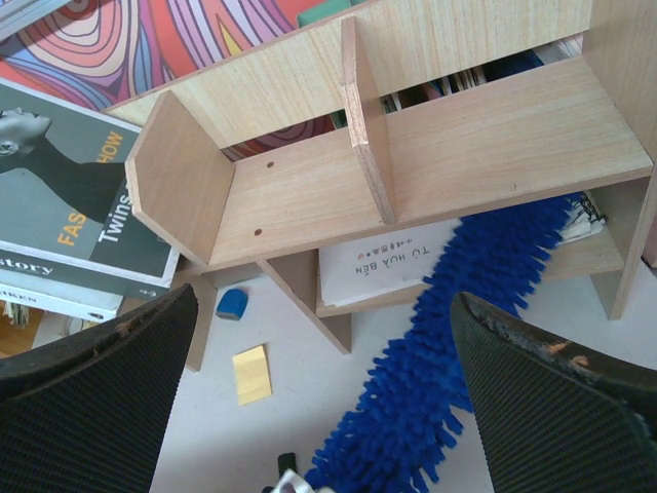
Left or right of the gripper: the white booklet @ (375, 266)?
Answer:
right
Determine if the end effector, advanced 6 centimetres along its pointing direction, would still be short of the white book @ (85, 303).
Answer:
yes
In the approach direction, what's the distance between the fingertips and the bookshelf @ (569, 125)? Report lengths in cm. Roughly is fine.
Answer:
~20 centimetres
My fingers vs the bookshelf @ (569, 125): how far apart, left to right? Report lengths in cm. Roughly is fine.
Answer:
right 19 centimetres
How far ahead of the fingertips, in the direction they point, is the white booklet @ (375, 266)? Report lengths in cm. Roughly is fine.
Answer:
~20 centimetres
